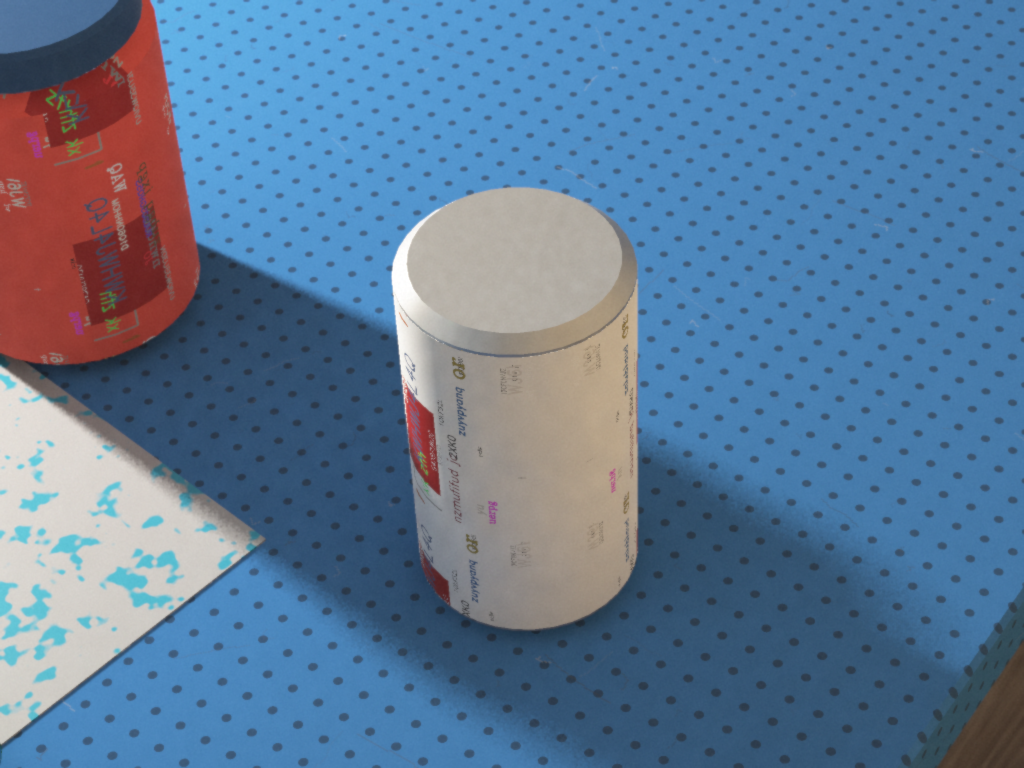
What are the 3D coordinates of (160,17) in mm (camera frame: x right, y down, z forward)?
(-137, -142, 924)

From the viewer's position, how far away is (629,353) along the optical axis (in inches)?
25.37

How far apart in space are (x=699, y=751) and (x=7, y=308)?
268 millimetres

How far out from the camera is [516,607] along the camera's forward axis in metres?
0.690

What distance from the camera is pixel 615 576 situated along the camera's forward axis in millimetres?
699

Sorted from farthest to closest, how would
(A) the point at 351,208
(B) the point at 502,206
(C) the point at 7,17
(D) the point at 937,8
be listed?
(D) the point at 937,8, (A) the point at 351,208, (C) the point at 7,17, (B) the point at 502,206

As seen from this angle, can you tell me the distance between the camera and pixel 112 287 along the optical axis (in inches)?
30.04

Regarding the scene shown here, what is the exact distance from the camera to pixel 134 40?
0.726m

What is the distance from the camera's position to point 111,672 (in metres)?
0.698

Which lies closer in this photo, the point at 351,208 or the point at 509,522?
the point at 509,522

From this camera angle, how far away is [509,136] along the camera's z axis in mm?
864

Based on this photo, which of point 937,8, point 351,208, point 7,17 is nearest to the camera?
point 7,17

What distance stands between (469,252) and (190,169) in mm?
247

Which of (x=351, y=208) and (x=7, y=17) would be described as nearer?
(x=7, y=17)

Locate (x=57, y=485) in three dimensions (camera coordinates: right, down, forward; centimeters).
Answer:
(-14.3, 3.2, 75.0)

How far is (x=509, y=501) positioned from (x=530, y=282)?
0.215 ft

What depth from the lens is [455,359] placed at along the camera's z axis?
62.3cm

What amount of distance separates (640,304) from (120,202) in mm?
177

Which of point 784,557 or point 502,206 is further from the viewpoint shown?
point 784,557

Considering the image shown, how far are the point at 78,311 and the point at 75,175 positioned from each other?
5.5cm

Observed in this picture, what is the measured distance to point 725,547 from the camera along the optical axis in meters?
0.723

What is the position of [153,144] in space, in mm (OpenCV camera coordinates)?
(-112, -75, 745)

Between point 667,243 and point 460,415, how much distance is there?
0.665 feet
